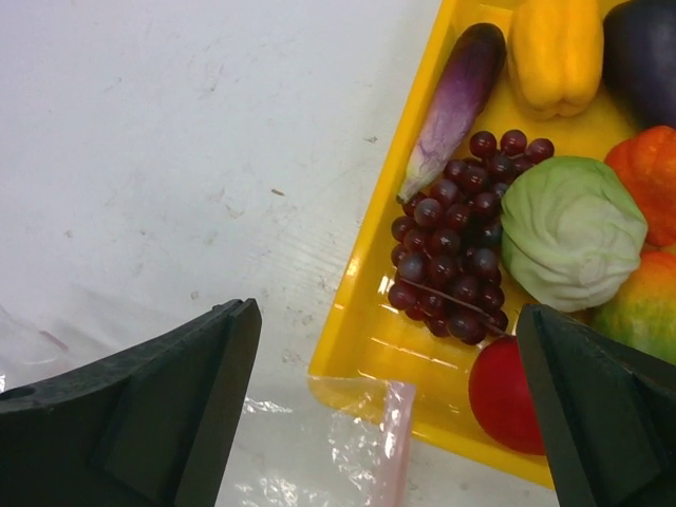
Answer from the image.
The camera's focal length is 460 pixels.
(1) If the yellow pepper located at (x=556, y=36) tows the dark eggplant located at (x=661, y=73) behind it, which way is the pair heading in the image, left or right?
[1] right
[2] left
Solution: 2
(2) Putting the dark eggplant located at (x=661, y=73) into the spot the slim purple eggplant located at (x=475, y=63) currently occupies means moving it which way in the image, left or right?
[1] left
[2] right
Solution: 1
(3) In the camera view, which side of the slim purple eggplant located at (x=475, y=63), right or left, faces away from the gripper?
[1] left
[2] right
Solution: 2
